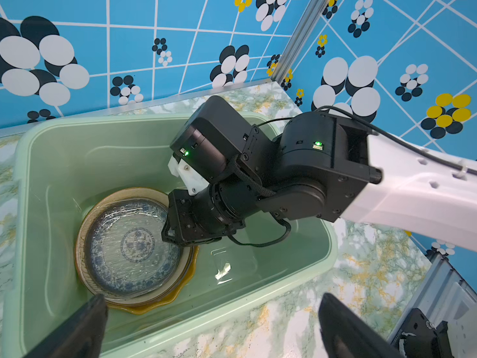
Which way is the green plastic bin at x=80, y=159 from the gripper, left or right?
1: right 2: left
2
Still short of the green plastic bin at x=80, y=159 after the jaws advance 9.7 centimeters straight ahead?
1: Yes 2: No
1
